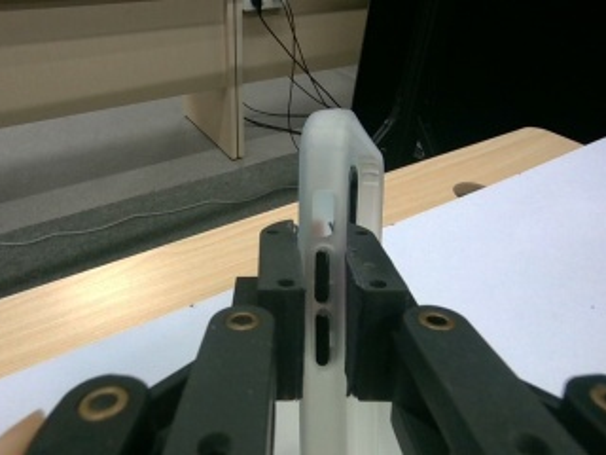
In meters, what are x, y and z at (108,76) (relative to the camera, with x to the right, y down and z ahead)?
(-0.667, -0.517, 1.370)

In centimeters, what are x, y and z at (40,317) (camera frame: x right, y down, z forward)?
(-20.6, 7.1, 31.0)

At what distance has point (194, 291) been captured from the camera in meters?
0.345

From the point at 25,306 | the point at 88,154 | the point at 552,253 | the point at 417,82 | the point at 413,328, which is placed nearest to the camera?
the point at 413,328

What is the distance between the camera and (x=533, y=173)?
48.7 centimetres

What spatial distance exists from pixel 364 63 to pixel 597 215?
3.684 feet

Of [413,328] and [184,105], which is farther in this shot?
[184,105]

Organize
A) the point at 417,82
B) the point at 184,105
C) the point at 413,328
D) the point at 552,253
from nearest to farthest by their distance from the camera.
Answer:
the point at 413,328, the point at 552,253, the point at 417,82, the point at 184,105

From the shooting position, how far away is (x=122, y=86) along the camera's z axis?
140.8cm

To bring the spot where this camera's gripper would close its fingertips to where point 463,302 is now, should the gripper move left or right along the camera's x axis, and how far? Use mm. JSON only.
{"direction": "right", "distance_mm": 121}

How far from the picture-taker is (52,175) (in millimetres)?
1661

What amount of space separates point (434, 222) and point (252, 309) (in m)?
0.360

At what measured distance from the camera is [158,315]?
32.1cm

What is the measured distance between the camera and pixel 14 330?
0.980 ft

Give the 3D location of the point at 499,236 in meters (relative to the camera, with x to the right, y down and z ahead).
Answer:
(0.183, 0.008, 0.395)

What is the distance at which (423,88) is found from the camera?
1.400 m

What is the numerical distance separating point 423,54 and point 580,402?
144.2 centimetres

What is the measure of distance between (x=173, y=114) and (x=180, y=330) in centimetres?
209.3

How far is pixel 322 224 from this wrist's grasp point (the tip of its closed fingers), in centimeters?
2.4

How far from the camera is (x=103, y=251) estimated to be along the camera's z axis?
4.346 ft

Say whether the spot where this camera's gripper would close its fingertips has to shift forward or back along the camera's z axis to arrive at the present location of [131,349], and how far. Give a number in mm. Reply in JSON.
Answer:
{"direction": "forward", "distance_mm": 157}

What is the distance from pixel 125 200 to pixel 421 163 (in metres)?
1.311

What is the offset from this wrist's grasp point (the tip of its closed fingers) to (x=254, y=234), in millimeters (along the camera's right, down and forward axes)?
(-52, -1, 299)

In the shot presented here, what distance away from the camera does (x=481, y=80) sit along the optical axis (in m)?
1.267

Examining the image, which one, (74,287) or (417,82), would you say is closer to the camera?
(74,287)

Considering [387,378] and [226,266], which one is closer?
[387,378]

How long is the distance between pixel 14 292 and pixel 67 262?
169 mm
